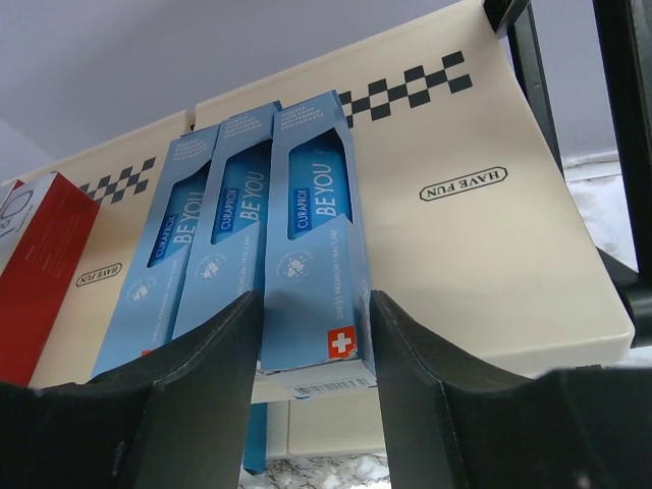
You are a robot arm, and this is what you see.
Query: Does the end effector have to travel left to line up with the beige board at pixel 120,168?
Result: Yes.
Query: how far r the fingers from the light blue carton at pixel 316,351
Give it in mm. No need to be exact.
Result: 22 millimeters.
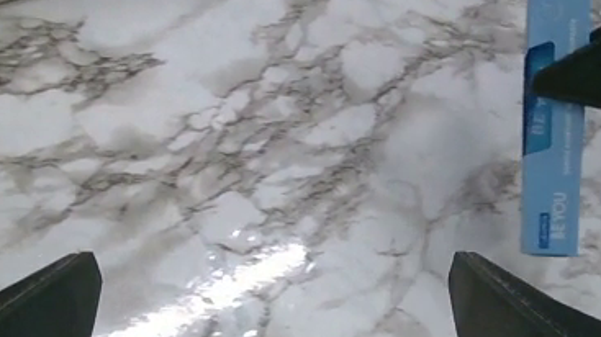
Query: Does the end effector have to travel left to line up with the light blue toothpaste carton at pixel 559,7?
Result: No.
